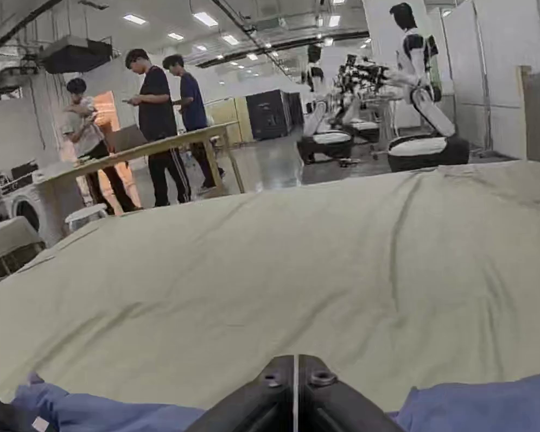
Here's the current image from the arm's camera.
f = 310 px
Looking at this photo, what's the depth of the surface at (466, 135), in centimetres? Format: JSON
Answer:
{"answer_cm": 327}
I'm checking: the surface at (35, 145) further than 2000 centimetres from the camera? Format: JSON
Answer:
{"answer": false}
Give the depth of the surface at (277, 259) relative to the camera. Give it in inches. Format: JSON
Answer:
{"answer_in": 24}
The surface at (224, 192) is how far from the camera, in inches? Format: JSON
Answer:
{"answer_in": 83}
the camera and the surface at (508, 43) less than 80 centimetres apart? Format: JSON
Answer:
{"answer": false}
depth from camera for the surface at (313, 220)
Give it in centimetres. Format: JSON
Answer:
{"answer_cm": 77}
